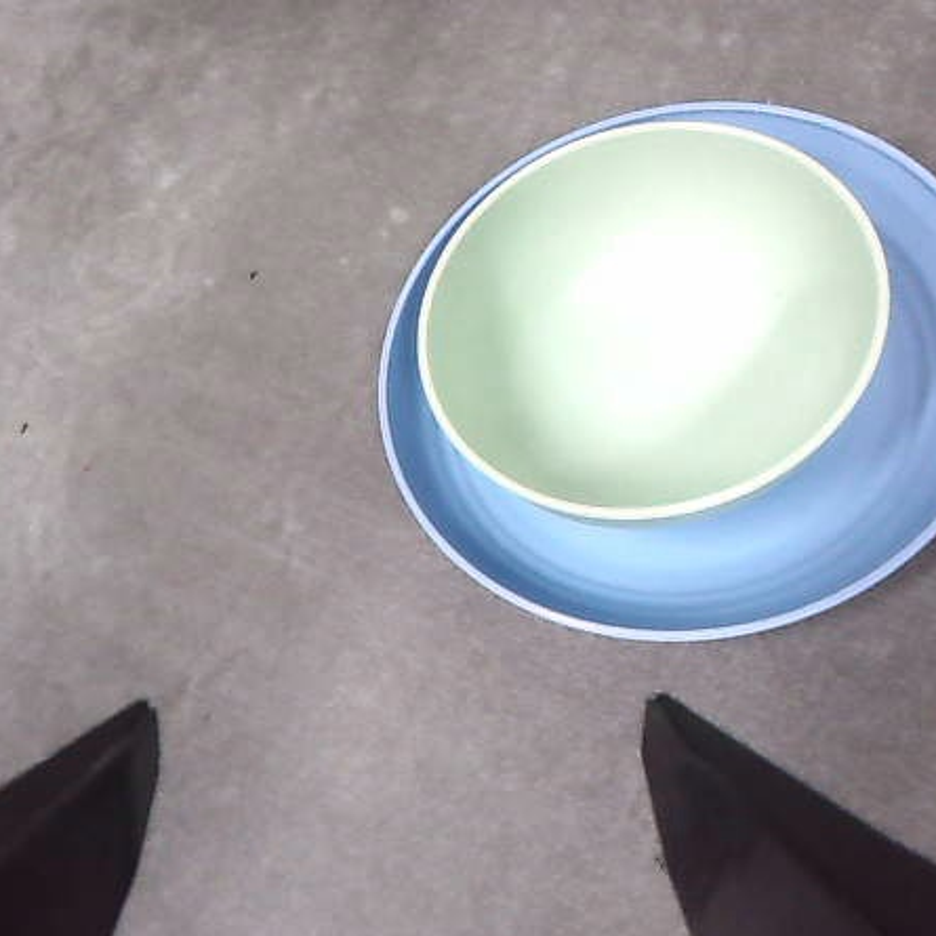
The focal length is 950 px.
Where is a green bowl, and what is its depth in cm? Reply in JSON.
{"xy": [657, 314], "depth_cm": 34.6}
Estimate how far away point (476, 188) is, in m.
0.395
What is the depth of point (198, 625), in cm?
35.8
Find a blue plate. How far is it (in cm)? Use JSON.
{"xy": [764, 562], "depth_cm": 30.1}
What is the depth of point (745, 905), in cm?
9.3
